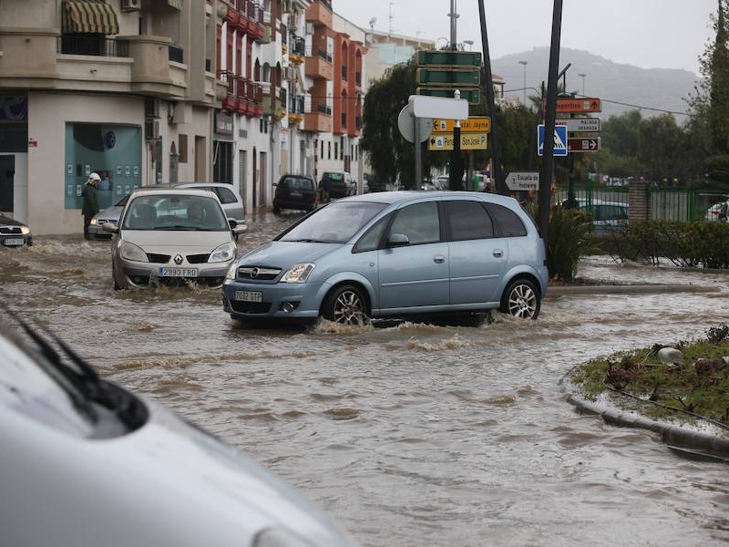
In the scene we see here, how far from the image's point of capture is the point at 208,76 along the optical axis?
49.7 metres

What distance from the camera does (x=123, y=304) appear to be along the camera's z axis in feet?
59.3

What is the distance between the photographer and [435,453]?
8144 mm

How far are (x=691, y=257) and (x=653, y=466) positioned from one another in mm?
21022

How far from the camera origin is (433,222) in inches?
614

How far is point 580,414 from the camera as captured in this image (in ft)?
31.6

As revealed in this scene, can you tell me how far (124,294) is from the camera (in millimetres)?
18942

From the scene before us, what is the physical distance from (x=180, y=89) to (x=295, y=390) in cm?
3478

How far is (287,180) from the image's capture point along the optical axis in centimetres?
5944

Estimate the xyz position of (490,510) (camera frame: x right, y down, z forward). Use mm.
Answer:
(619, 1163, 6603)

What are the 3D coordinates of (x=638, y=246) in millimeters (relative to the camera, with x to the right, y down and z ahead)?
(6020, -591, 29644)

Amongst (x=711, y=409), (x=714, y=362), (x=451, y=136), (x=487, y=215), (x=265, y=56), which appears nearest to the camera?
(x=711, y=409)

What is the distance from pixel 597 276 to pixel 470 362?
1314cm

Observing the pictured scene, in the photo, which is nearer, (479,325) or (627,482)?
(627,482)

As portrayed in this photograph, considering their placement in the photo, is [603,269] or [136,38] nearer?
[603,269]

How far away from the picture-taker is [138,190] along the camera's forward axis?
67.9 ft

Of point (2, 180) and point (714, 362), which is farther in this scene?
point (2, 180)

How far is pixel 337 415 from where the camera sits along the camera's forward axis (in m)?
9.55

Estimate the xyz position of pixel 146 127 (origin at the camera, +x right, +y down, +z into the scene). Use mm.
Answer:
(-7012, -4699, 43194)

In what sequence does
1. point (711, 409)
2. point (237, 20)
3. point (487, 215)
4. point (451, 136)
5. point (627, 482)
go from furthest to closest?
1. point (237, 20)
2. point (451, 136)
3. point (487, 215)
4. point (711, 409)
5. point (627, 482)

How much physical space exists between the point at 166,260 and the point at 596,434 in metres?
10.9

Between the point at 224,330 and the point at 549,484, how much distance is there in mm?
8299

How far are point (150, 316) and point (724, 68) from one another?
3082cm
